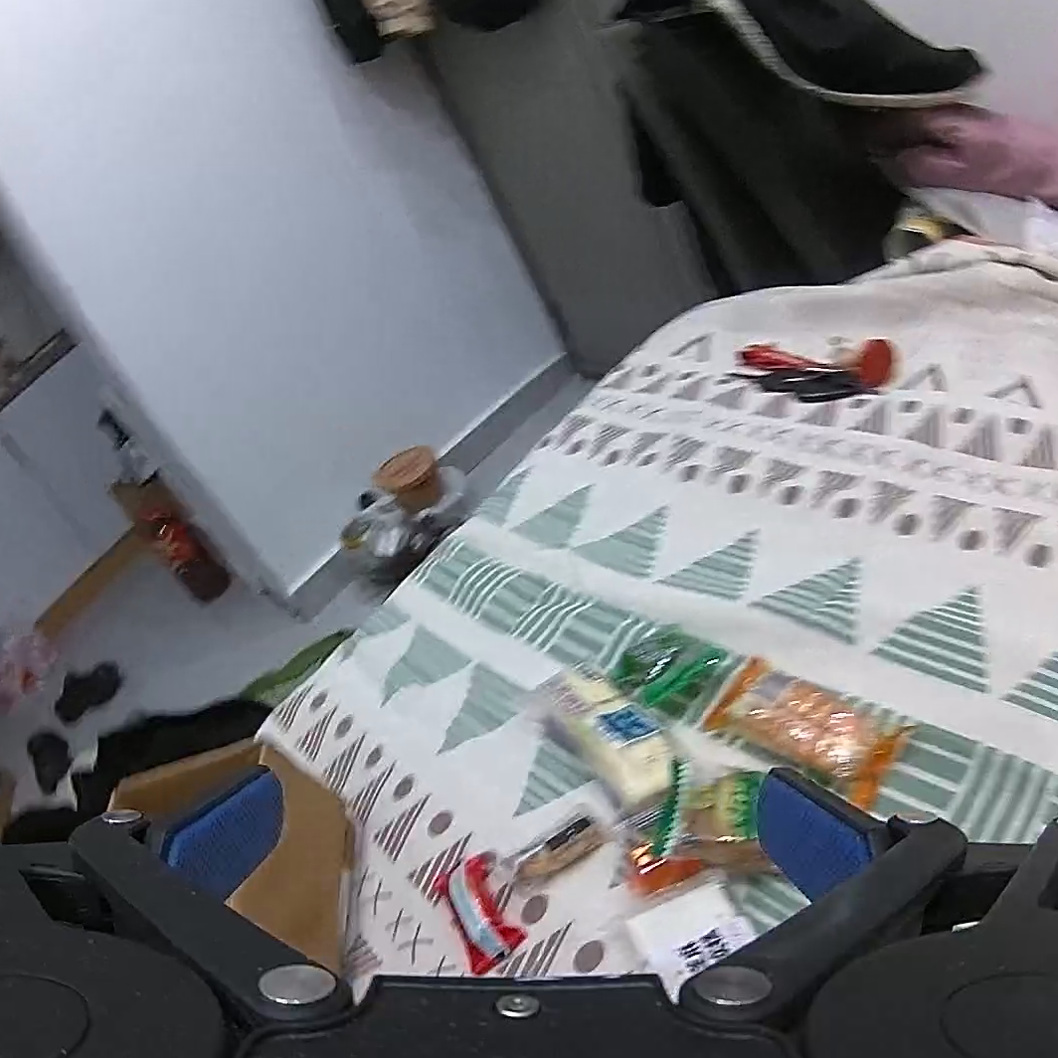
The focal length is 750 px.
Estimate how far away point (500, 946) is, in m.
0.350
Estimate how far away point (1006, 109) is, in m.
0.680
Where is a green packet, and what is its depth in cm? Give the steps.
Location: (670, 670)
Edges: (646, 707), (689, 636)
Span in pixels = sqrt((689 - 646)^2 + (707 - 636)^2) = 83 px
Real span: about 4.9 cm
Depth = focal length * real span / span in pixels = 750 * 4.9 / 83 = 44.3 cm
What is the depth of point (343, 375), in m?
1.513
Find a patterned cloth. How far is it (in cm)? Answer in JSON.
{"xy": [1034, 553], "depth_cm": 36.0}
